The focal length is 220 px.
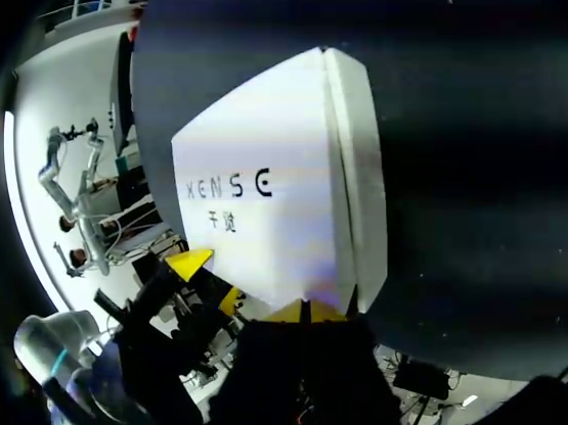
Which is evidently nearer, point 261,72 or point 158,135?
point 261,72

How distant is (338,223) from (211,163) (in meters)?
0.10

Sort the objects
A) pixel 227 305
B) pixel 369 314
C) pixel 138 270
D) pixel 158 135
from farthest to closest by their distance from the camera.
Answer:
pixel 138 270 > pixel 158 135 > pixel 227 305 > pixel 369 314

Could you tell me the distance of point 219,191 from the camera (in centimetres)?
14.0

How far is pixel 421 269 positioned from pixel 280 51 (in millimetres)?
182

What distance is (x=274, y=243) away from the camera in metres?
0.11

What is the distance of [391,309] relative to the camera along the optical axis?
14.6cm

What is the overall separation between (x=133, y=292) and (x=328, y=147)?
3609mm

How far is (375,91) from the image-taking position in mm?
97

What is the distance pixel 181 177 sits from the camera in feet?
0.62

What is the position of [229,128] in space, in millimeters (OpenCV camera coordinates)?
(-33, -50, 118)

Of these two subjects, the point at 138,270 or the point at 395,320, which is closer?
the point at 395,320

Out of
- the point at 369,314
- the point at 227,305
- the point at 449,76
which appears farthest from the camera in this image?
the point at 227,305

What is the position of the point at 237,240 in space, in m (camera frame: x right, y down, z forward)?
(-0.030, 0.018, 0.138)

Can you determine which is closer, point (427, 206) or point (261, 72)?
point (427, 206)

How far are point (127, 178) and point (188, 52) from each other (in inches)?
101.00

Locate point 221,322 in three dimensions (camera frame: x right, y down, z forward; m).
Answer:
(-0.060, 0.102, 0.176)

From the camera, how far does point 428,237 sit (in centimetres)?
10.7

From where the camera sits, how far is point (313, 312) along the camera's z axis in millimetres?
93

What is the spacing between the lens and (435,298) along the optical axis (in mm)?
115

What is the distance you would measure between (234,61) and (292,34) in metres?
0.07

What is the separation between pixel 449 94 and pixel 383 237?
0.09 meters

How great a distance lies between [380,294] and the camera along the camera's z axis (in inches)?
5.86
